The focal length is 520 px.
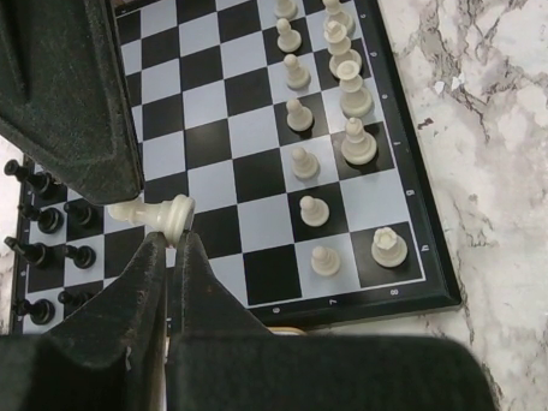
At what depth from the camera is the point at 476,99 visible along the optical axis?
32.2 centimetres

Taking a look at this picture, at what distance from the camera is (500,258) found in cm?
28.9

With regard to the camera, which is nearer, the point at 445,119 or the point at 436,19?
the point at 445,119

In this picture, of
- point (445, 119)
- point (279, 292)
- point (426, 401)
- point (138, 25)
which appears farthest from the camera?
point (138, 25)

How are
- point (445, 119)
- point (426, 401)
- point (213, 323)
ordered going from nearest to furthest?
point (426, 401), point (213, 323), point (445, 119)

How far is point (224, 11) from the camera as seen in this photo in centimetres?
37.9

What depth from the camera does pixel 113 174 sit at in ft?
0.42

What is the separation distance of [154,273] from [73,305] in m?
0.25

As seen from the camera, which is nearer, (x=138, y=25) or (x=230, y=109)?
(x=230, y=109)

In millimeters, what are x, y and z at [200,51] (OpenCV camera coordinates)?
(-54, -113, 372)

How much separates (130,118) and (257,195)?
0.618ft

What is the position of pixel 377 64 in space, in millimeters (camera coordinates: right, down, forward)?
(63, -87, 329)

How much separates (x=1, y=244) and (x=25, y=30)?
1.045 feet

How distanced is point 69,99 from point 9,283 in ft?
0.99

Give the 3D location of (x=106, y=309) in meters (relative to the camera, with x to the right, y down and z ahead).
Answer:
(-0.029, 0.018, 0.088)

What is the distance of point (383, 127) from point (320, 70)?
0.06m

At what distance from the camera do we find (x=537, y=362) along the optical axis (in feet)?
0.88

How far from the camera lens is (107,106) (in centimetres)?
12.5

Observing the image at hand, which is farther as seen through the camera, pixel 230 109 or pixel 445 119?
pixel 230 109

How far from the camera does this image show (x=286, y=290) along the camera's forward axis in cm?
29.6

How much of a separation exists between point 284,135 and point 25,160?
0.21 m

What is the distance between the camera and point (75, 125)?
4.91 inches

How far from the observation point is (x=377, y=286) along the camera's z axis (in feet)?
0.93
